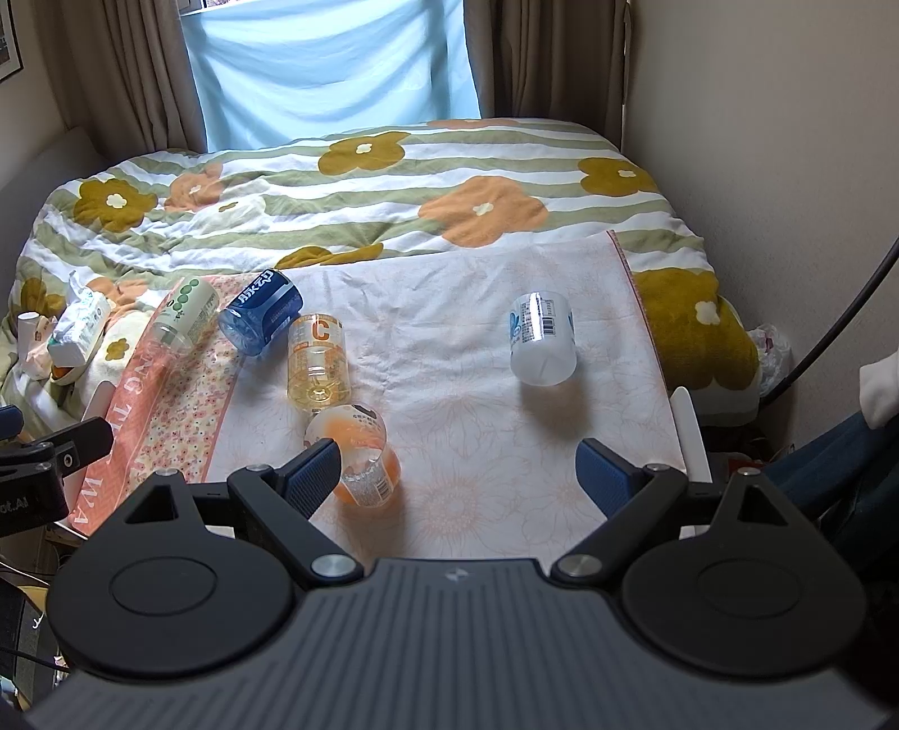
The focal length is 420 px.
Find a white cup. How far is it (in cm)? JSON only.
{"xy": [543, 346], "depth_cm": 35.3}
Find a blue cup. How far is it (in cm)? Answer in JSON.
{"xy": [262, 319], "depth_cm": 40.7}
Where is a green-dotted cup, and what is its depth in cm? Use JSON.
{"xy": [187, 316], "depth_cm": 41.6}
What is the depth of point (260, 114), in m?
1.372
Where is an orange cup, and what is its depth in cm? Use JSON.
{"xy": [357, 455], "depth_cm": 27.6}
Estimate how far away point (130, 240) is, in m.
0.931
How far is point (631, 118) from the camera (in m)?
1.208
